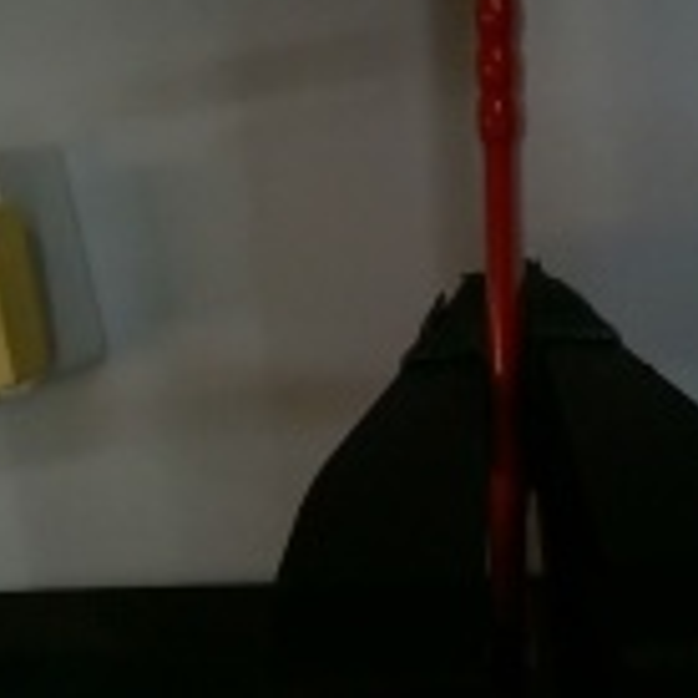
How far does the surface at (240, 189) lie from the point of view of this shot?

159 mm

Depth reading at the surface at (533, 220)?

143 mm

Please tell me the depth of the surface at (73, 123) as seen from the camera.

168 mm

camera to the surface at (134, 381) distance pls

174 mm

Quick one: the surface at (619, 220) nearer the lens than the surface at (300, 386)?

yes

